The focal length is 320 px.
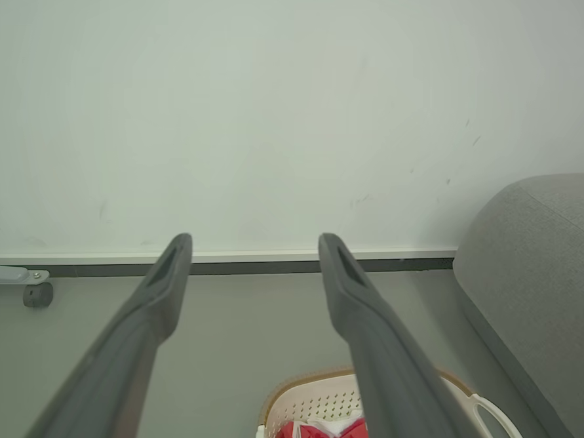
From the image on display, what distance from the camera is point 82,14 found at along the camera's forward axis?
46.9 centimetres

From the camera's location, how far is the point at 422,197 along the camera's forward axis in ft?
2.424

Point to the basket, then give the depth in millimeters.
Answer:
[314, 402], 444 millimeters

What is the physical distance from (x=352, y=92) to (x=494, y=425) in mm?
560

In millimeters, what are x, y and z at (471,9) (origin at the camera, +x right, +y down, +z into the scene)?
(302, -353, 563)

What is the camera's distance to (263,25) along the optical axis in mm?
526

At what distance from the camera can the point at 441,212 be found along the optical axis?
2.515ft

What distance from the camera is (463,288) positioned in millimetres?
649

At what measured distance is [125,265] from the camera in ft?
2.306

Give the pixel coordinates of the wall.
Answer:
[226, 114]

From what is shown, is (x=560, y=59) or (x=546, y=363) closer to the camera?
(x=546, y=363)

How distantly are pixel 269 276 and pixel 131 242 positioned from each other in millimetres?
338

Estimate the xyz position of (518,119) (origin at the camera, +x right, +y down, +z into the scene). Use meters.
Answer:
(0.453, -0.200, 0.678)

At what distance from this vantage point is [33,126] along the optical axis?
533mm

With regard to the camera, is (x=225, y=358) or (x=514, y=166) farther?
(x=514, y=166)

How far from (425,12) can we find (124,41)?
0.504 metres

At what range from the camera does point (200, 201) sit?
0.662 m

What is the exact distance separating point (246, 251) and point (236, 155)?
0.234 metres

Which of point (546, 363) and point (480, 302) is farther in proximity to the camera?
point (480, 302)
